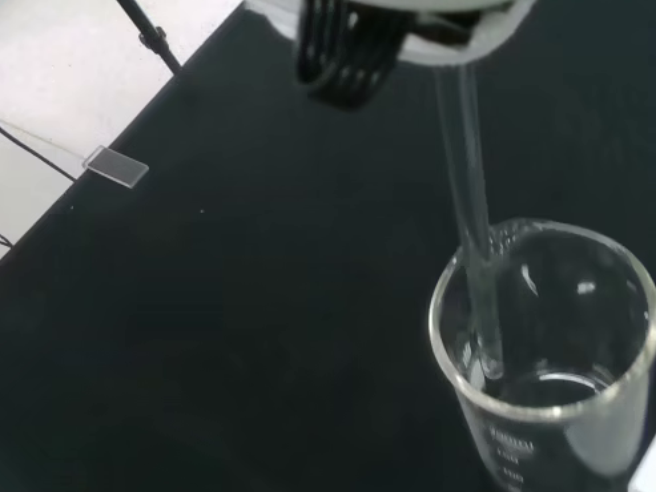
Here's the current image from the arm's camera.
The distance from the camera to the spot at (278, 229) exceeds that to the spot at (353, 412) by 74mm.
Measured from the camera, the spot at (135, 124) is 514mm away.
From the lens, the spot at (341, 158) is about 447mm away.
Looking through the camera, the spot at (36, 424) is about 399mm away.
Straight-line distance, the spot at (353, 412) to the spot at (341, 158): 152mm.
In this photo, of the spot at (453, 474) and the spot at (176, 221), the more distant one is the spot at (176, 221).
